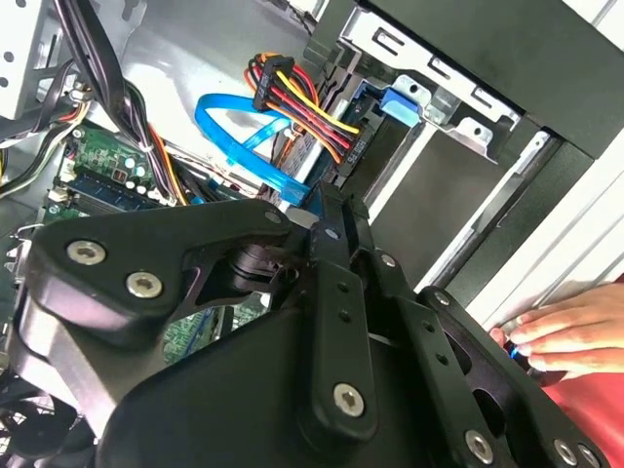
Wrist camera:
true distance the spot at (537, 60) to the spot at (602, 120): 4.0 centimeters
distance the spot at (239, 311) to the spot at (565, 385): 58.9 centimeters
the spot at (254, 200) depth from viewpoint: 11.8 centimeters
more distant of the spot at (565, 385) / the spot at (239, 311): the spot at (565, 385)
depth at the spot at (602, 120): 15.7 centimeters
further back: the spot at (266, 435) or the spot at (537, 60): the spot at (537, 60)
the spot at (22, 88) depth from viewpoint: 14.8 centimeters
